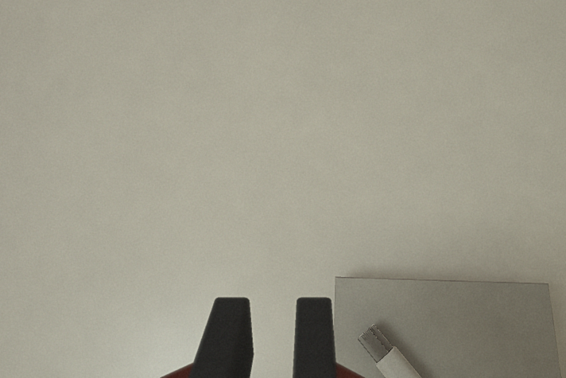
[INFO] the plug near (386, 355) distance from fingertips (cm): 11.1
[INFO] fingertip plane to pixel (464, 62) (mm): 209
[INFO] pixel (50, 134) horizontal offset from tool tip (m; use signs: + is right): -0.208
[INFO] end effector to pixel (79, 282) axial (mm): 141
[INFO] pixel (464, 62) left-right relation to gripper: right
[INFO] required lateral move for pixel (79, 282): left
